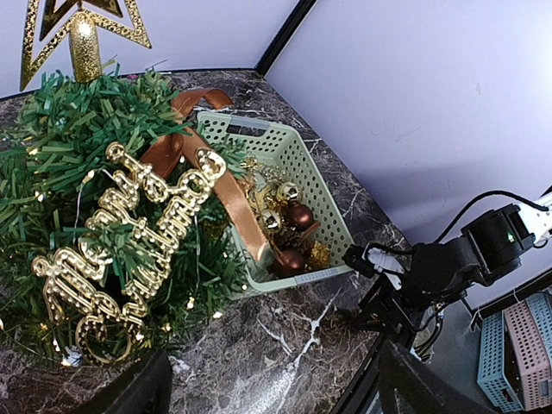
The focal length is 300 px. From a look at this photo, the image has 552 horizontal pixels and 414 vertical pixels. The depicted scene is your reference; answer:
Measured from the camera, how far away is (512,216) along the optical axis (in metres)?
0.289

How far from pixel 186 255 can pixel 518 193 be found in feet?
2.526

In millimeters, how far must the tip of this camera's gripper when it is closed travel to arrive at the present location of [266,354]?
307

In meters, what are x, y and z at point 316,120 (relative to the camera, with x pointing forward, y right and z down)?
(0.852, 0.141, -0.262)

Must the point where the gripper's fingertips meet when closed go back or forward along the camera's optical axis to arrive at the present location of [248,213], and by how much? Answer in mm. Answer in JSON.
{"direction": "forward", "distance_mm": 41}

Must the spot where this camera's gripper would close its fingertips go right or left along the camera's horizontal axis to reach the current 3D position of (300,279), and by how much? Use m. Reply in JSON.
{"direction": "right", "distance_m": 0.039}

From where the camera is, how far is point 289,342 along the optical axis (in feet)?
1.287

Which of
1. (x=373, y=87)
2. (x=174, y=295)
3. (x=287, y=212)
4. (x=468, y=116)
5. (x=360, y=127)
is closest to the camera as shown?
(x=174, y=295)

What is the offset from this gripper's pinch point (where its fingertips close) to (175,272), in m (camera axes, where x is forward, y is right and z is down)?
(0.039, -0.046, -0.024)

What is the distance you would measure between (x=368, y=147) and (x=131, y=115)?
76.1cm

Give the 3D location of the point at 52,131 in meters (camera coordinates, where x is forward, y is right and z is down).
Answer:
(0.081, -0.075, -0.026)

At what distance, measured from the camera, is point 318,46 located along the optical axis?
0.758 metres

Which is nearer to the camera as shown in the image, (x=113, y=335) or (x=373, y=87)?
(x=113, y=335)

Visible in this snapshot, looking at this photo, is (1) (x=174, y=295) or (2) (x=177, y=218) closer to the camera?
(2) (x=177, y=218)

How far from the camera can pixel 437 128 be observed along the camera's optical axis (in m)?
0.638

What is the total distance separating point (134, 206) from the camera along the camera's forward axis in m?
0.099

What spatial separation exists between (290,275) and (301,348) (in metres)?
0.110

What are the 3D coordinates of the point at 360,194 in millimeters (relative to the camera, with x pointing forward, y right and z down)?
(718, 228, -34)

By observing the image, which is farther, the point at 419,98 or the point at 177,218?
the point at 419,98

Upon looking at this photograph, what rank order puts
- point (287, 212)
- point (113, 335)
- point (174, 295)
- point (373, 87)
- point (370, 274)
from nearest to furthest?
point (113, 335) < point (174, 295) < point (370, 274) < point (287, 212) < point (373, 87)

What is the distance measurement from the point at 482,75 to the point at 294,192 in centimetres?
53.5

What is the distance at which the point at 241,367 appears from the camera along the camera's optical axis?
0.337 metres

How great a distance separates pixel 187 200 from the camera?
0.109 metres

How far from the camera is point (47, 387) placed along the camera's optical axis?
20.7 centimetres

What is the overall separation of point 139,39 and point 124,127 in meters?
0.039

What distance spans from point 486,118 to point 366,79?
1.080 ft

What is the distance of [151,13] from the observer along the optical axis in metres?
0.469
